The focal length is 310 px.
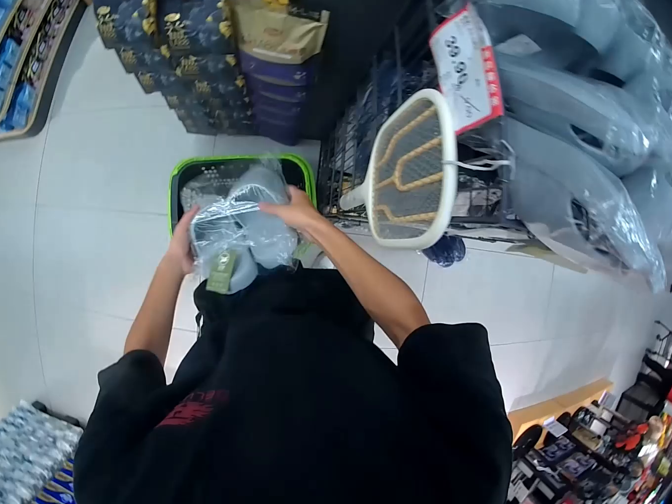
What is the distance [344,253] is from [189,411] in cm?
33.9

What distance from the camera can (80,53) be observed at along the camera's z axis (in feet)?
3.658

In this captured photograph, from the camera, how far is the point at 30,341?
4.189 ft

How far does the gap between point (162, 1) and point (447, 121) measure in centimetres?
57.8

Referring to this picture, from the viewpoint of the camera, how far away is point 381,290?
464 millimetres

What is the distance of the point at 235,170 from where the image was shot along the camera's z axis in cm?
66.3

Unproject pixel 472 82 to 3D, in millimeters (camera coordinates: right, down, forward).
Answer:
(153, -172, 262)

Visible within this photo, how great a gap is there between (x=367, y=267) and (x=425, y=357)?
0.587 feet

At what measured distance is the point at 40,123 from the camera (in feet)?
3.677

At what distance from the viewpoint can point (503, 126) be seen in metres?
0.231

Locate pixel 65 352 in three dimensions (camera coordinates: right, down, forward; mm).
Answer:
(-1743, 703, 1330)

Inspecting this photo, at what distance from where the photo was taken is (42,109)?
1083 mm

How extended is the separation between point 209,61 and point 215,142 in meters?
0.900

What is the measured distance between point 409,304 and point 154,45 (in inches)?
28.29

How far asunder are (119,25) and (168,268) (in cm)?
54.2

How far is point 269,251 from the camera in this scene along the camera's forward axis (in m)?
0.517

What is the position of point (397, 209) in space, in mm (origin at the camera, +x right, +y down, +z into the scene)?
(135, -90, 647)

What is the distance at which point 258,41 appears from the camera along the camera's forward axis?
530 millimetres
